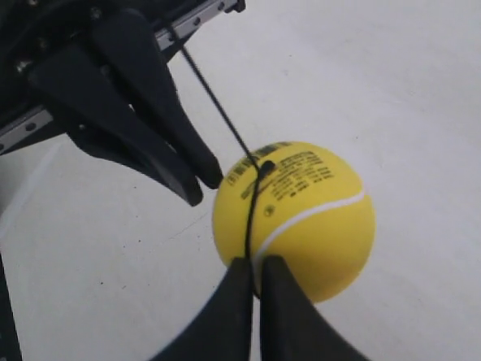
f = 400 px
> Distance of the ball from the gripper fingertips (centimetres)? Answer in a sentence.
The gap from the gripper tips to the ball is around 3 cm.
